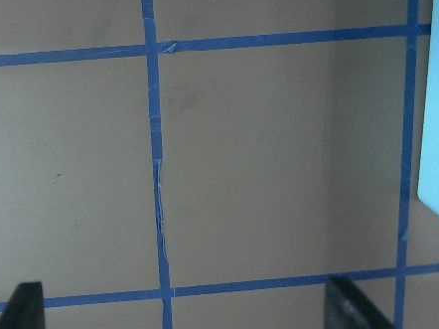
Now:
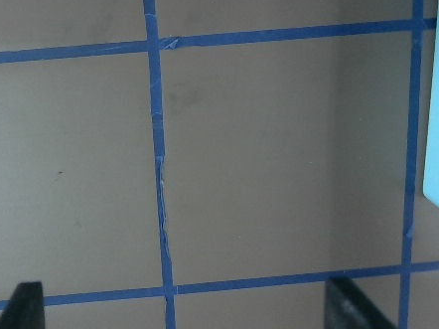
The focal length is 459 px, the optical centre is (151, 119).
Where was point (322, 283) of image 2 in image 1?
[320, 285]
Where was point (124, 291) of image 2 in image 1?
[122, 293]
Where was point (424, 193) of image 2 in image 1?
[419, 196]
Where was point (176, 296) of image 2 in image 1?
[173, 299]
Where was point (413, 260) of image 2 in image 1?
[408, 264]
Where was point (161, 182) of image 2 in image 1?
[158, 185]
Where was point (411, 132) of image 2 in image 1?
[406, 136]
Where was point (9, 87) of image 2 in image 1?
[8, 90]
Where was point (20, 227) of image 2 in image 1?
[18, 229]
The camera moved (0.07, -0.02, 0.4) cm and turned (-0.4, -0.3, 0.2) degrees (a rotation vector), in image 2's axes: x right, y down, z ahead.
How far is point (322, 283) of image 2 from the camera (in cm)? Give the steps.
Same point in image 1: (320, 285)
Lens distortion: small
With the camera's turn undone = (320, 285) rotated by (0.4, 0.3, -0.2) degrees = (323, 281)
Shift in y = 281 − 283 = -2 px, too small to triangulate
Estimated depth ≈ 46.3 cm
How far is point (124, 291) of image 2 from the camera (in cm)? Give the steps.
Same point in image 1: (122, 293)
Lens distortion: small
With the camera's turn undone = (122, 293) rotated by (0.4, 0.3, -0.2) degrees = (125, 289)
Shift in y = 289 − 291 = -2 px, too small to triangulate
Estimated depth ≈ 45.6 cm
